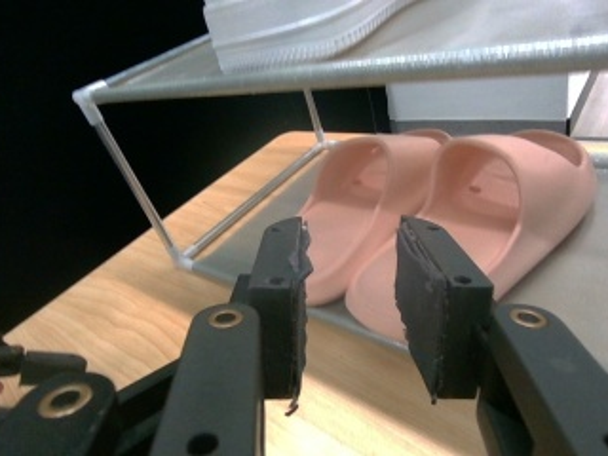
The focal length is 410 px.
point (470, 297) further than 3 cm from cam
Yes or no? yes
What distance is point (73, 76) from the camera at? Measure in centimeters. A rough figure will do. 105 cm
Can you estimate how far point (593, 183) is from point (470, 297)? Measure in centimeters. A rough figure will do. 32 cm
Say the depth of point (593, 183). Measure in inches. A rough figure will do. 13 in
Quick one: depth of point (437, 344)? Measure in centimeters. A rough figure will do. 8 cm
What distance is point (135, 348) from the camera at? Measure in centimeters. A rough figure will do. 36 cm
